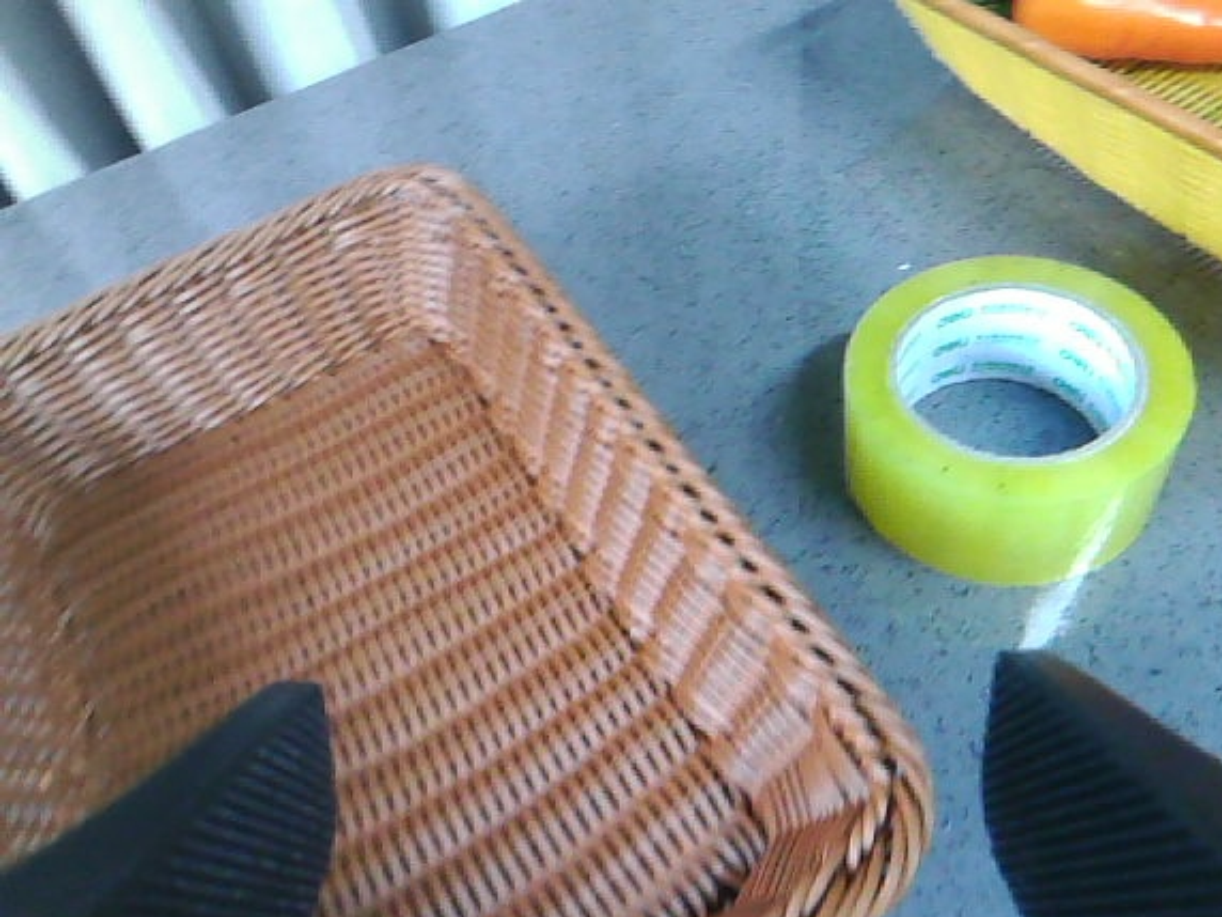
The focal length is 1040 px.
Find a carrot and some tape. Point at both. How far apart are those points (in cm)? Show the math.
Carrot: at (1180, 33), depth ≈ 47.9 cm
Tape: at (1052, 325), depth ≈ 37.9 cm
Difference in the image plane ≈ 17.2 cm
Depth difference = 47.9 − 37.9 = 10.0 cm
Total distance = √(difference in the image plane² + depth difference²) = √(17.2² + 10.0²) = 19.9 cm
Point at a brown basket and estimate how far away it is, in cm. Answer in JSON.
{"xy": [334, 449], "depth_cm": 41.3}
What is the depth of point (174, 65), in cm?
57.9
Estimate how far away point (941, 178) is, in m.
0.489
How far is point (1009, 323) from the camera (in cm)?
38.6
